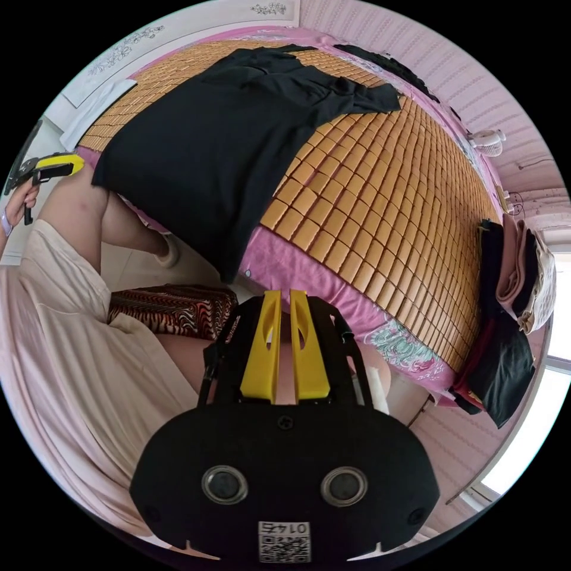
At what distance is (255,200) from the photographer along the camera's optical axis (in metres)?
0.18

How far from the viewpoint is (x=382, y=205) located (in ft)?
0.68

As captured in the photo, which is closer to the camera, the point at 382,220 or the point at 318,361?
the point at 318,361

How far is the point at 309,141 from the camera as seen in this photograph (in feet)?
0.62

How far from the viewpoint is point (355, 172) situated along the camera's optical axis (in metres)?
0.20

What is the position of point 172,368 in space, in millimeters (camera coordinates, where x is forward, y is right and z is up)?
(127, -105, -74)

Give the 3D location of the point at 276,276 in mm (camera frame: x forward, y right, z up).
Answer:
(210, -10, 18)

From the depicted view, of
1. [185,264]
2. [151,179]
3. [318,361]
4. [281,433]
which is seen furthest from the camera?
[185,264]

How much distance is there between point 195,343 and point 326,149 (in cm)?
33.0

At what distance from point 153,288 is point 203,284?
274 millimetres

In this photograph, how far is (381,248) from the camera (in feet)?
0.68

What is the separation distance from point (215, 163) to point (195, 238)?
105 millimetres

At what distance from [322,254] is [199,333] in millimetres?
243

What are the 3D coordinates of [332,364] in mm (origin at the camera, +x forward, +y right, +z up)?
(67, 21, -33)

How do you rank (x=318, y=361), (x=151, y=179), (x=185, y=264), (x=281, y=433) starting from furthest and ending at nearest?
(x=185, y=264) > (x=151, y=179) > (x=318, y=361) > (x=281, y=433)

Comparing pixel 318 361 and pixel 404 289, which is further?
pixel 404 289

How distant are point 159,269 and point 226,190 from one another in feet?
2.27

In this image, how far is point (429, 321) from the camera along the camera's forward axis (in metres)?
0.23

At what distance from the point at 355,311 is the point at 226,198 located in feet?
0.73

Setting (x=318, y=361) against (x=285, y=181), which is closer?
(x=318, y=361)

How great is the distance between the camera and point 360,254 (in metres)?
0.20

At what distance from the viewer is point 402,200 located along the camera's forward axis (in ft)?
0.70

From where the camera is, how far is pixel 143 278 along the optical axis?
636 mm
